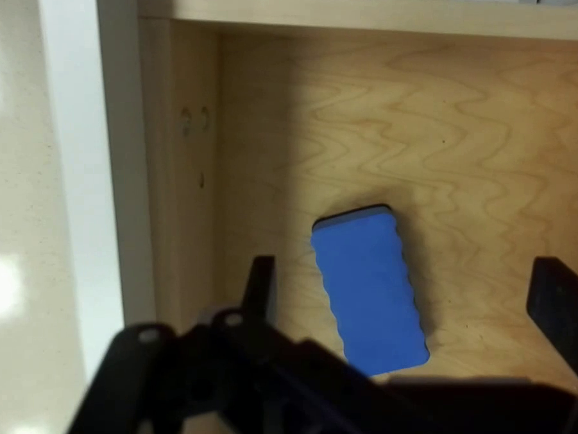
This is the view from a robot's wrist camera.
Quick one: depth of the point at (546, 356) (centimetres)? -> 32.9 centimetres.
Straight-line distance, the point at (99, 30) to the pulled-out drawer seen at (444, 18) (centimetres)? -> 12.9 centimetres.
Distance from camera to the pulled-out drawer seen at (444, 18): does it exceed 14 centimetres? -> Yes.
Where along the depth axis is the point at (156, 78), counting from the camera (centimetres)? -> 17.7 centimetres.
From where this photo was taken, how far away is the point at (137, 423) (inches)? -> 3.3 inches.
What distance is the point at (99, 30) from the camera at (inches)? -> 5.5 inches.
